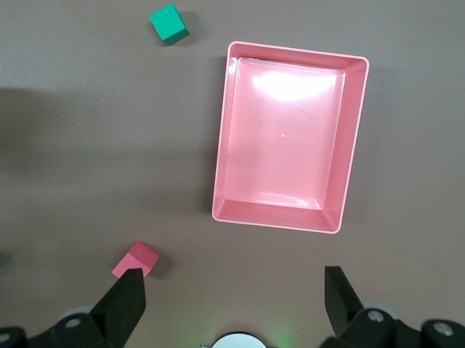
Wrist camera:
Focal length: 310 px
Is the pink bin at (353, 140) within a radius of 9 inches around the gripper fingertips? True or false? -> false
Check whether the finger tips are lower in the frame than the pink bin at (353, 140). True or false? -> true
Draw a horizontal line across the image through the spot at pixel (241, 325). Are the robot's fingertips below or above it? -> above
